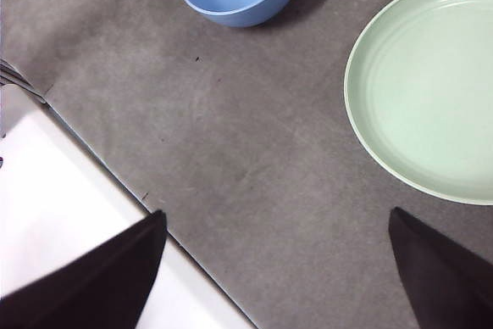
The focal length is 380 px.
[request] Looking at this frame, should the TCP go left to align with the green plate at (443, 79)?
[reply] No.
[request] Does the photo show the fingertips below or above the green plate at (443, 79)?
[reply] Below.
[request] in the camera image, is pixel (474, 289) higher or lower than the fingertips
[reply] Lower.
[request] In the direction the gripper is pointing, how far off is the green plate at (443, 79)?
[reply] 216 millimeters.
